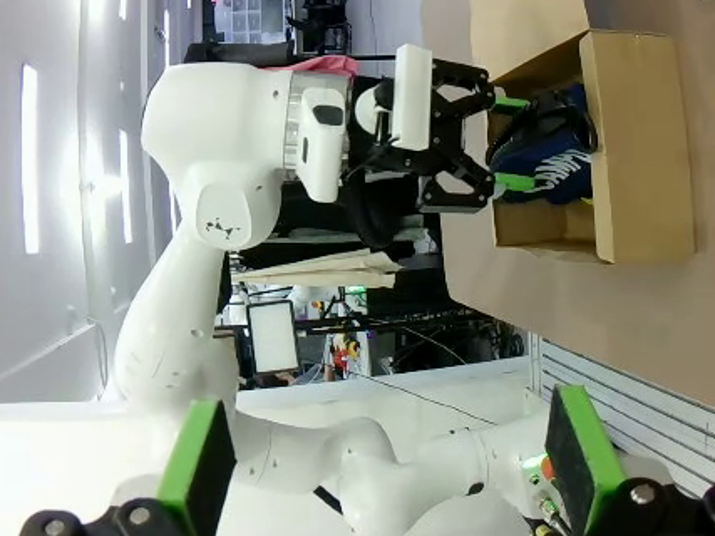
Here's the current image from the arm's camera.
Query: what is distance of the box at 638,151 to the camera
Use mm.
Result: The camera is 428 mm from the box at 638,151.
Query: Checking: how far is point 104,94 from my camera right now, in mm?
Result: Roughly 4726 mm from the viewpoint.
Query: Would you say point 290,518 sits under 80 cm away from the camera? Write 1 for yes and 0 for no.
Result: 0
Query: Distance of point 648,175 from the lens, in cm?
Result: Roughly 43.0 cm from the viewpoint.
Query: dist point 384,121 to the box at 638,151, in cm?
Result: roughly 20.1 cm
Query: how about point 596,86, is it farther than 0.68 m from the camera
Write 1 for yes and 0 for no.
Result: 0
